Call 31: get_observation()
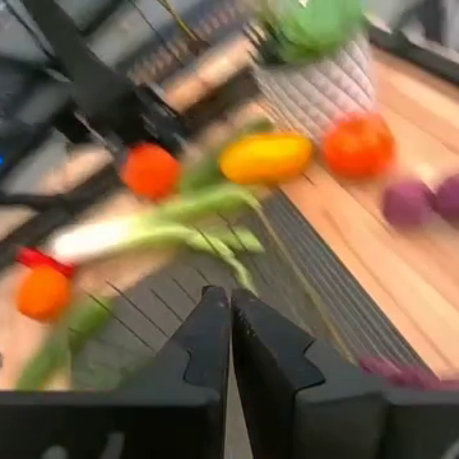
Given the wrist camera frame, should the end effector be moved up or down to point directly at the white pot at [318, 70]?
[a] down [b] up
b

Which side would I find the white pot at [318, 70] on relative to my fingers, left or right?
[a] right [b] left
a

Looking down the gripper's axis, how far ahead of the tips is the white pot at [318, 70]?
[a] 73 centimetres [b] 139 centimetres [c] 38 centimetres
c

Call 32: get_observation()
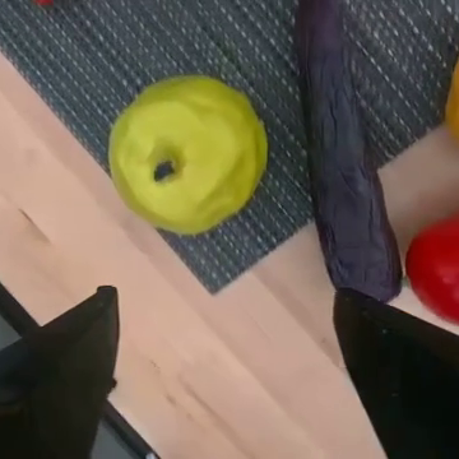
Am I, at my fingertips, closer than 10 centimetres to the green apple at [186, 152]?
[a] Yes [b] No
a

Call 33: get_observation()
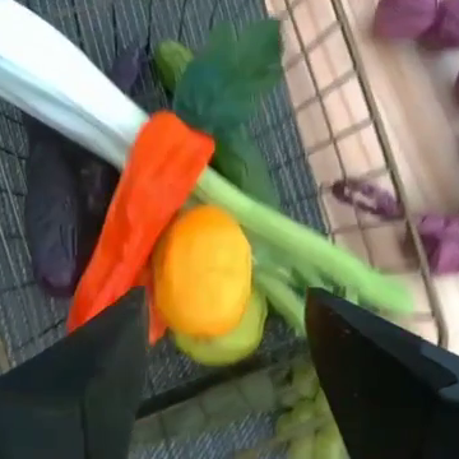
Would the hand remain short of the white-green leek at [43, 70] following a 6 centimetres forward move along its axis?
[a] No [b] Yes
b

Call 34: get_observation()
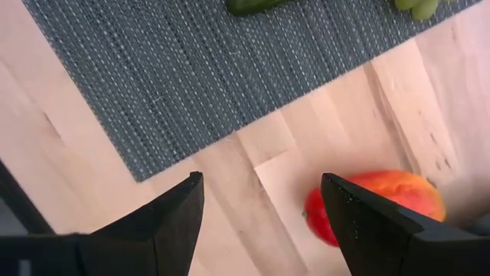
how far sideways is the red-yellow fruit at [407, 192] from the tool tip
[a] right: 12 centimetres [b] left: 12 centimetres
a

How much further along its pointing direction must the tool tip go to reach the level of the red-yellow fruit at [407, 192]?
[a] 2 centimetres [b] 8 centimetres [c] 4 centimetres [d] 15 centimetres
b

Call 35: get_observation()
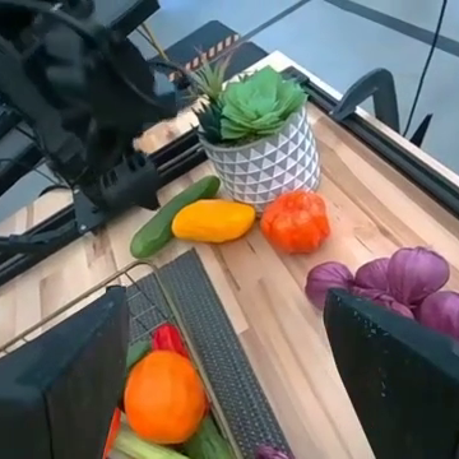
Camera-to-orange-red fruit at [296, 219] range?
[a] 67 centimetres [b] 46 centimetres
b

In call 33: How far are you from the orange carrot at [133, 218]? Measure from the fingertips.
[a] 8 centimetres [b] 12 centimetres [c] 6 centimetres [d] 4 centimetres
b

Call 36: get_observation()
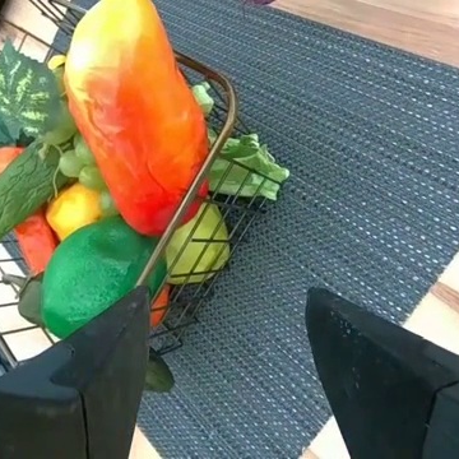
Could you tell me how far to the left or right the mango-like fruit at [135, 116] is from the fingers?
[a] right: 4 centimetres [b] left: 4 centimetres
b

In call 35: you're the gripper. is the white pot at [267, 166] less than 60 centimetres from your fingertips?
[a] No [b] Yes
b

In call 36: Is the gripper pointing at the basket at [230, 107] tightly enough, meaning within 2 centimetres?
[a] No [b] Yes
a

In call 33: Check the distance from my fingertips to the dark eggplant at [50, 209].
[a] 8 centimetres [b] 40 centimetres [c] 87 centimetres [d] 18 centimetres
d

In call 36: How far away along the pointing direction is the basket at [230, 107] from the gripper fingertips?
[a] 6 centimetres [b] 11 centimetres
b

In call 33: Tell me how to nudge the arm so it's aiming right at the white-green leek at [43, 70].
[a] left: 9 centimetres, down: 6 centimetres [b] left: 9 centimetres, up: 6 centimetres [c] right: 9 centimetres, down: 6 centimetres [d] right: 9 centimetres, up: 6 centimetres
b

